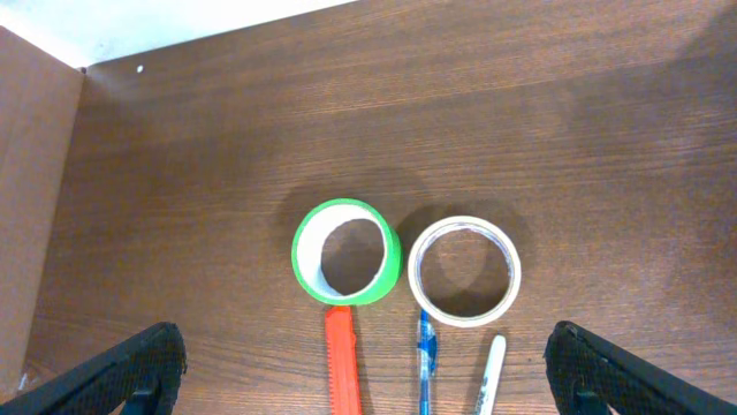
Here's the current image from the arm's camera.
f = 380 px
Q: If the gripper were lined up over the green tape roll at column 339, row 211 but meant to reach the white tape roll at column 454, row 224, which way should it shift in the image, right or left? Return JSON.
A: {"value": "right"}
Q: Suppose a caption reads 'the green tape roll at column 339, row 211 appears on the right side of the white tape roll at column 454, row 224'. Is the caption in error? Return JSON.
A: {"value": "yes"}
